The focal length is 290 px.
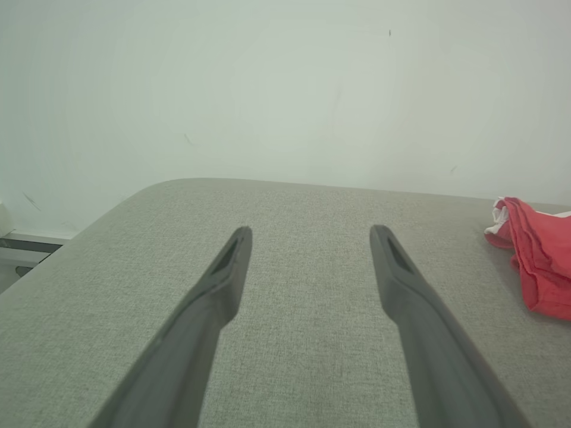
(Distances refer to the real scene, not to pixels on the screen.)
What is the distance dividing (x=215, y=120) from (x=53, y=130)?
38.6 centimetres

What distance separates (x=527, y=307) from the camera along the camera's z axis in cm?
23.6

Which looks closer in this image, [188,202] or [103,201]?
[188,202]

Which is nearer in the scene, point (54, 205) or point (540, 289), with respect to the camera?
point (540, 289)

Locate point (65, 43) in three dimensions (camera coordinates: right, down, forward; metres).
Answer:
(-0.442, -0.344, 0.602)

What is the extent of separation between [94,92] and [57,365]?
2.009 ft

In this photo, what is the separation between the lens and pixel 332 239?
1.070 feet

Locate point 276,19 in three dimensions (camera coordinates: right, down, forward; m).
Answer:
(-0.016, -0.357, 0.539)

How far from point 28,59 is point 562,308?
3.148ft

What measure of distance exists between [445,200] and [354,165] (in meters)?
0.24

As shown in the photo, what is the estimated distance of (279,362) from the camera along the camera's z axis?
0.21 metres

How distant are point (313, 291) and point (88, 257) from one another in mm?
250

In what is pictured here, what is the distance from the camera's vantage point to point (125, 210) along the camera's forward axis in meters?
0.42

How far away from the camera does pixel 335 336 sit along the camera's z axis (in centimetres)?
22.2

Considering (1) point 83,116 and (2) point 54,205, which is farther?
(2) point 54,205

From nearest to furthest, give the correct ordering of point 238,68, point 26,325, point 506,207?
point 26,325
point 506,207
point 238,68

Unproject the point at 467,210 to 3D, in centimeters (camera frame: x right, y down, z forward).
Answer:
(27.1, -0.6, 40.6)

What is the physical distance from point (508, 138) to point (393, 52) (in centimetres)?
30.6

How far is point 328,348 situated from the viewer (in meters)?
0.21

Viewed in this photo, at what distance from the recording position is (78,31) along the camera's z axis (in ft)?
1.93

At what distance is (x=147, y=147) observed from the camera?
0.68 meters

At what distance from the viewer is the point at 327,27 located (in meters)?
0.53

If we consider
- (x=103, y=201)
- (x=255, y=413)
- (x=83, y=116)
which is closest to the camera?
(x=255, y=413)
